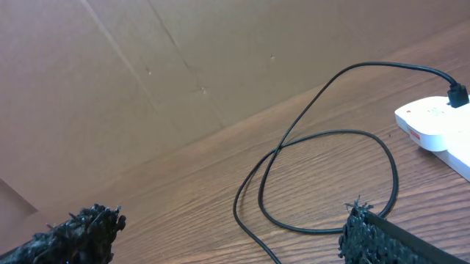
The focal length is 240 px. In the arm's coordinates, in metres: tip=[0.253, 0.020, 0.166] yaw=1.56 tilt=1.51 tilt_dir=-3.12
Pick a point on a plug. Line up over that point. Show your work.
Plug: at (457, 94)
Where the gripper would land: below the picture
Gap right in the picture: about 0.196 m
Gap up in the picture: about 0.160 m
Picture right, in the arm's axes = (cos(yaw), sin(yaw)) = (cos(1.56), sin(1.56)) = (0.011, 1.000)
Picture up, in the arm's axes = (-sin(yaw), cos(yaw)) = (-1.000, 0.011)
Move = gap right * picture right + gap up * picture up = 0.196 * (0.011, 1.000) + 0.160 * (-1.000, 0.011) = (-0.158, 0.198) m
Target = tip + move = (0.253, 0.020) + (-0.158, 0.198) = (0.095, 0.218) m
Distance to move = sqrt((-0.158)^2 + 0.198^2) = 0.253 m
Lined up before the move (within 0.02 m)? 0.253 >= 0.02, so no
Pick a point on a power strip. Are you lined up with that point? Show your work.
Power strip: at (435, 123)
Where the gripper would land: below the picture
Gap right in the picture: about 0.172 m
Gap up in the picture: about 0.159 m
Picture right, in the arm's axes = (cos(yaw), sin(yaw)) = (cos(1.56), sin(1.56)) = (0.011, 1.000)
Picture up, in the arm's axes = (-sin(yaw), cos(yaw)) = (-1.000, 0.011)
Move = gap right * picture right + gap up * picture up = 0.172 * (0.011, 1.000) + 0.159 * (-1.000, 0.011) = (-0.157, 0.174) m
Target = tip + move = (0.253, 0.020) + (-0.157, 0.174) = (0.096, 0.194) m
Distance to move = sqrt((-0.157)^2 + 0.174^2) = 0.234 m
Lined up (within 0.02 m)? 0.234 >= 0.02, so no
